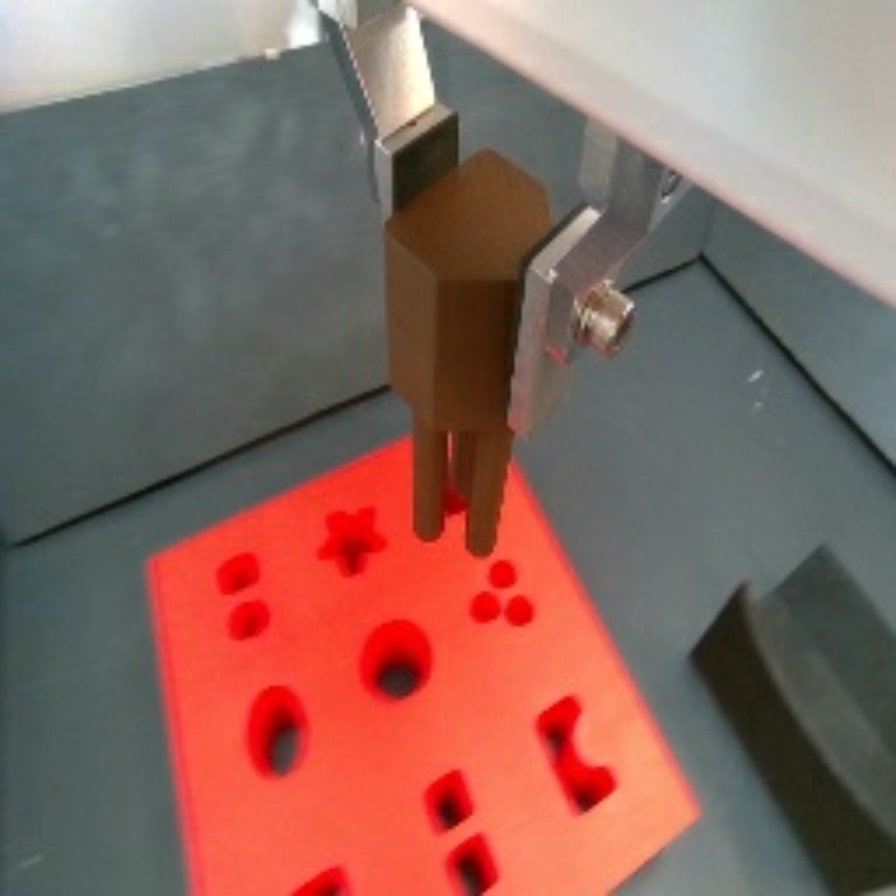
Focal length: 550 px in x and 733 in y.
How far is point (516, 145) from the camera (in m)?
0.48
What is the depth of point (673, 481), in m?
0.43
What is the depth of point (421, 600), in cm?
32.0
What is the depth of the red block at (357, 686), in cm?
29.7
